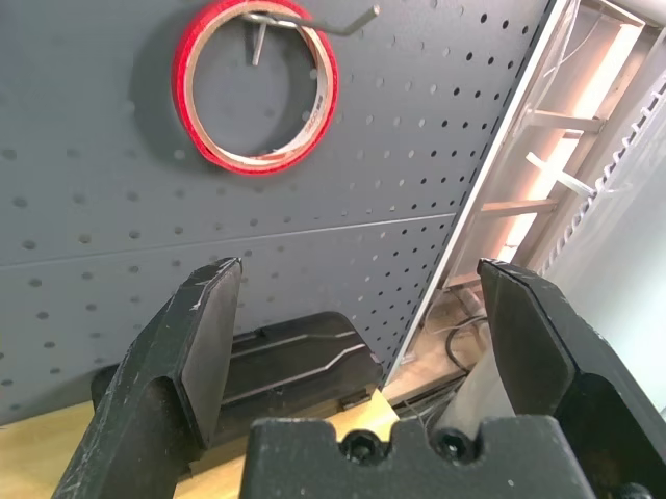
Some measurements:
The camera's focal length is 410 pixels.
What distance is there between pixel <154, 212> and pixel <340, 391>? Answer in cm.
17.7 centimeters.
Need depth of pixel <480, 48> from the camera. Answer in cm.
27.4 centimeters.
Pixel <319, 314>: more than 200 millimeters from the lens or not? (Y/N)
Y.
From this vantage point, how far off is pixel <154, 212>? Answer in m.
0.218 meters.
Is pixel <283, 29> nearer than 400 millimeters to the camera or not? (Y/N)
Y.
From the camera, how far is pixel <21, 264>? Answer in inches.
7.8 inches.
